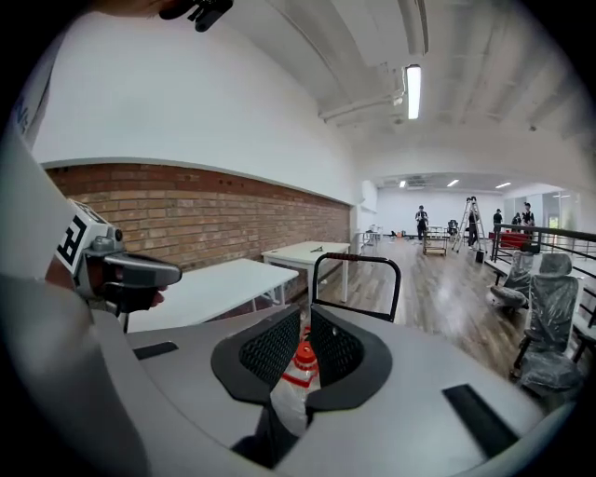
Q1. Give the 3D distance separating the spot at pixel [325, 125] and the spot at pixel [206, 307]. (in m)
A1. 2.82

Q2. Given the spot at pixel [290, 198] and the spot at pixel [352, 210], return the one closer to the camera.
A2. spot at pixel [290, 198]

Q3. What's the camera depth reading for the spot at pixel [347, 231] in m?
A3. 3.45

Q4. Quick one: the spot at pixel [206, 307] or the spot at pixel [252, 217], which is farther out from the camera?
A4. spot at pixel [252, 217]

